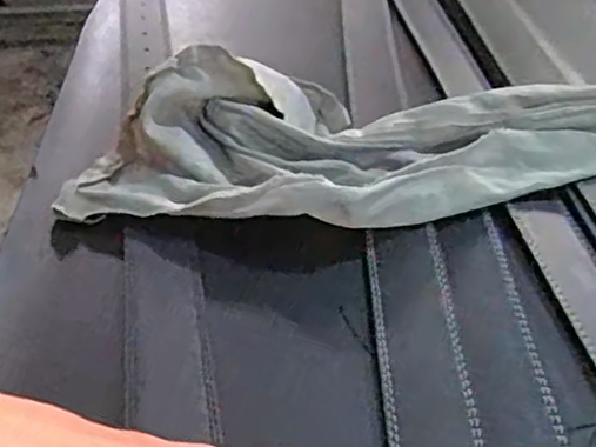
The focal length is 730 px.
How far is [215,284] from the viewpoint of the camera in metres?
0.319

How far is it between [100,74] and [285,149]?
16.6 cm

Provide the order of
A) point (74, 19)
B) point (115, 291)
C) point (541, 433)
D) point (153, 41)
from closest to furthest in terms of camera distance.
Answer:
1. point (541, 433)
2. point (115, 291)
3. point (153, 41)
4. point (74, 19)

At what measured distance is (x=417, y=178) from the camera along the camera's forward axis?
1.095 ft

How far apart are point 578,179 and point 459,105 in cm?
7.4

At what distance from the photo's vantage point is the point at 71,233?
1.127 ft

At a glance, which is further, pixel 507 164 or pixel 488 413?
pixel 507 164

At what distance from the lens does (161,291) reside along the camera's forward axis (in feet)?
1.049

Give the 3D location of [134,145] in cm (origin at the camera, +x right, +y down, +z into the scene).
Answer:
(-8.6, -4.1, 38.4)

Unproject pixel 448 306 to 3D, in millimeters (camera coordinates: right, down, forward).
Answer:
(61, 33, 298)

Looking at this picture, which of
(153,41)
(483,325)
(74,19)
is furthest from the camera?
(74,19)

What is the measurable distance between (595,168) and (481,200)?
63 mm

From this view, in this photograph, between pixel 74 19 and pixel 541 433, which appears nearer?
pixel 541 433

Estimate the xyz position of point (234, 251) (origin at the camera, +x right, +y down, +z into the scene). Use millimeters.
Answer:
(-29, 12, 330)

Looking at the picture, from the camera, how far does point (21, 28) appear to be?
2.382 metres

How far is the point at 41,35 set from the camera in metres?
2.375

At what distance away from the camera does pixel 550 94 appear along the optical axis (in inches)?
15.30

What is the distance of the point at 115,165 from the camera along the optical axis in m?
0.375

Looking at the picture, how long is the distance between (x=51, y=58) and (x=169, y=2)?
2002mm

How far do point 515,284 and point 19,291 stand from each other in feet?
0.715

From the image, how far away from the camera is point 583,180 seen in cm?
35.6

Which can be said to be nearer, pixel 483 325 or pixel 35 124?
pixel 483 325

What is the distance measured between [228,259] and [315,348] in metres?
0.060
